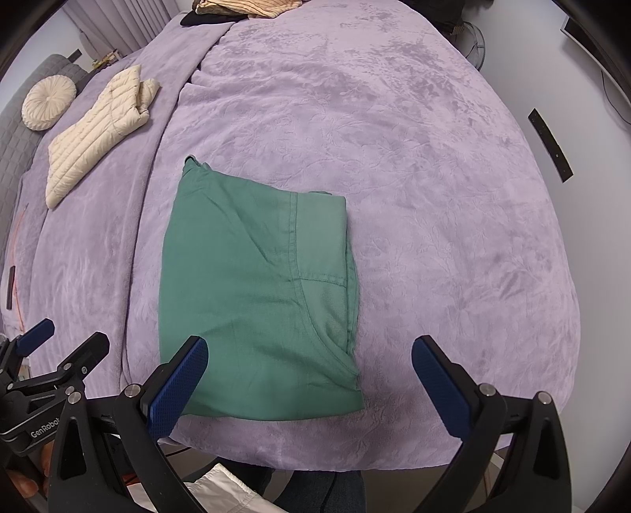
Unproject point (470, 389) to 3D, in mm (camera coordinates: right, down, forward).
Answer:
(56, 42, 62)

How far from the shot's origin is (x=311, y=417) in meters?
0.227

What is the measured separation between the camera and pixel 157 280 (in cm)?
32.9

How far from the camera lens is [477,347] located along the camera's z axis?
24.7cm

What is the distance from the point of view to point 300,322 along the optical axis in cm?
24.4

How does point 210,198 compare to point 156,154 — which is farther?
point 156,154

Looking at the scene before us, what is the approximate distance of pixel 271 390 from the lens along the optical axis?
0.768 feet

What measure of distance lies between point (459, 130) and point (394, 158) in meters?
0.160

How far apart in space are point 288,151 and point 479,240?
1.065 feet

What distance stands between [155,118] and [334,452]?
72.7 centimetres

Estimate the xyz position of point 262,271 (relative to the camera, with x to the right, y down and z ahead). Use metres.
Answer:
(-0.050, 0.003, 0.264)

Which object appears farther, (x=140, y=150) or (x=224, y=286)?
(x=140, y=150)

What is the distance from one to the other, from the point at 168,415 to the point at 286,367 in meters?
0.181

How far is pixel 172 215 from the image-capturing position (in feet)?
0.964

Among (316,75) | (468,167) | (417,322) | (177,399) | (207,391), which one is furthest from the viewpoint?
(316,75)

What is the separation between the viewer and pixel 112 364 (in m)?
0.287

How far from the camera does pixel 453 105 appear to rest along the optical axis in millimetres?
337

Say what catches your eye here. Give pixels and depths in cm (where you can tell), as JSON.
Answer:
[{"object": "green garment", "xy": [252, 299], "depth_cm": 25.4}, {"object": "cream quilted jacket", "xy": [98, 130]}]
